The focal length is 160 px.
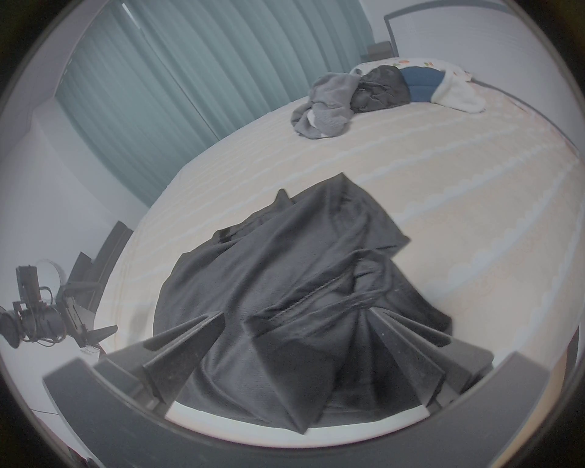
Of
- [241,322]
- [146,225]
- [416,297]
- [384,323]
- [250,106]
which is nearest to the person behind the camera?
[384,323]

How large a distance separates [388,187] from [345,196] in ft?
0.188

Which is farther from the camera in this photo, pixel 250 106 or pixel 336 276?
pixel 250 106

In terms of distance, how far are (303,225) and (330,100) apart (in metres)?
0.297

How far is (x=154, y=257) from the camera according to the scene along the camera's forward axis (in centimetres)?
33.5

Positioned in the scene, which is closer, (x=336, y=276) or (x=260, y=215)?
(x=336, y=276)

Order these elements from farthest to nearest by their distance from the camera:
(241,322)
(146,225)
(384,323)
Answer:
(146,225), (241,322), (384,323)

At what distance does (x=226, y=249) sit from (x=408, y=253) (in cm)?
19.4

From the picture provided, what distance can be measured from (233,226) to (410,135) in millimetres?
327

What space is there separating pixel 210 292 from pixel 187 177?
859 millimetres

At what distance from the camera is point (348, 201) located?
157 millimetres

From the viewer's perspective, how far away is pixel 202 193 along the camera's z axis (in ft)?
1.372

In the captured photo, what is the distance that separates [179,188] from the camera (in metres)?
0.666

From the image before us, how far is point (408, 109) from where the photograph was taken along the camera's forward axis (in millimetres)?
262

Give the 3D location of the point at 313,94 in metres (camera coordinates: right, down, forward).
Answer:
(0.052, -0.350, 0.312)

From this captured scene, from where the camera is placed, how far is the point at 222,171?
18.05 inches

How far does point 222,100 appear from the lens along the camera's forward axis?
1.072 m

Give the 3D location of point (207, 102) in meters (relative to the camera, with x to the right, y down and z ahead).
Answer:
(-0.769, -1.194, 1.060)

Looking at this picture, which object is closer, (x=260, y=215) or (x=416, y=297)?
(x=416, y=297)

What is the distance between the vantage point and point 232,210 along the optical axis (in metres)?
0.275

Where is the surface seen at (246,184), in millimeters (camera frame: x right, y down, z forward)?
(-95, -105, 316)

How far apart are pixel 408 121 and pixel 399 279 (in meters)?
0.333

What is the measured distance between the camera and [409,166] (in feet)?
0.550
